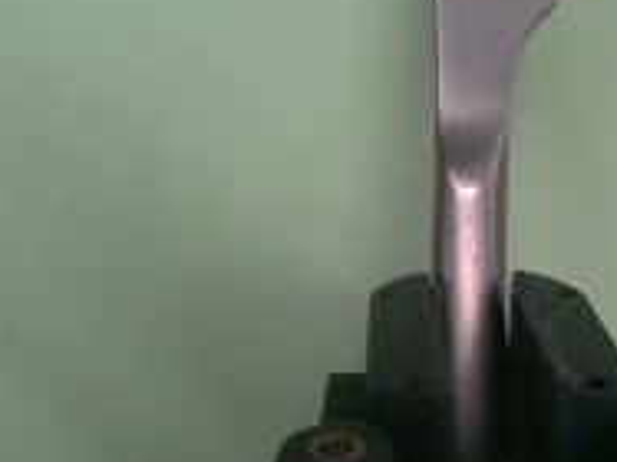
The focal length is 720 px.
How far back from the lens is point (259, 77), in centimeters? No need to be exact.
~15 cm
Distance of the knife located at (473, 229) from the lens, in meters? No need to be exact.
~0.10 m
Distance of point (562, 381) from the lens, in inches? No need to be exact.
~3 in
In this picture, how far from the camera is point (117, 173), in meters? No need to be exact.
~0.16 m
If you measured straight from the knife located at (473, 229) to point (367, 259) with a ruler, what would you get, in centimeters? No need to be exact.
~5 cm
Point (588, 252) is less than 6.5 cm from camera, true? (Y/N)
N
